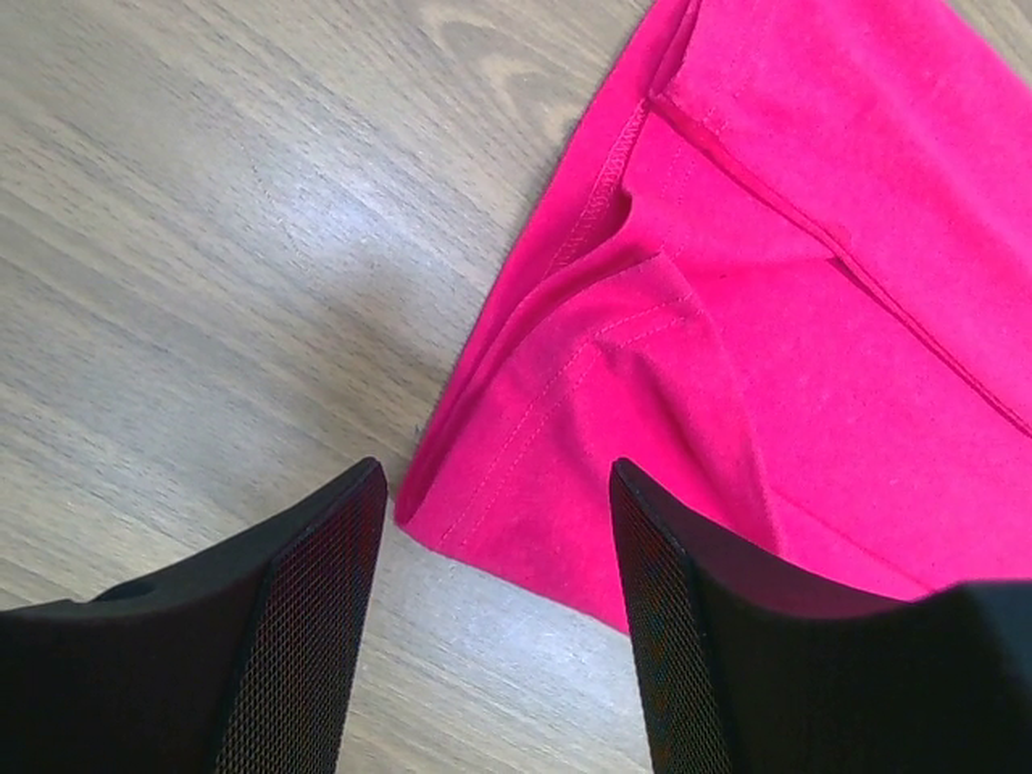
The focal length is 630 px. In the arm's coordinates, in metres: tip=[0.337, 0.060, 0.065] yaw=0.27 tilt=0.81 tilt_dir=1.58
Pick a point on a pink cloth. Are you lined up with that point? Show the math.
Pink cloth: at (761, 297)
Where the gripper would land, going straight down: (462, 431)
Offset right in the picture ≈ 0.107 m
Offset up in the picture ≈ 0.041 m
Picture right, in the arm's axes = (cos(yaw), sin(yaw)) = (cos(0.27), sin(0.27)) = (0.964, 0.267)
Picture up, in the arm's axes = (-sin(yaw), cos(yaw)) = (-0.267, 0.964)
Move = offset right * picture right + offset up * picture up = 0.107 * (0.964, 0.267) + 0.041 * (-0.267, 0.964) = (0.092, 0.068) m
Goal = tip + move = (0.337, 0.060) + (0.092, 0.068) = (0.429, 0.128) m
Distance to move = sqrt(0.092^2 + 0.068^2) = 0.114 m
Lined up (within 0.02 m)? 0.114 >= 0.02, so no
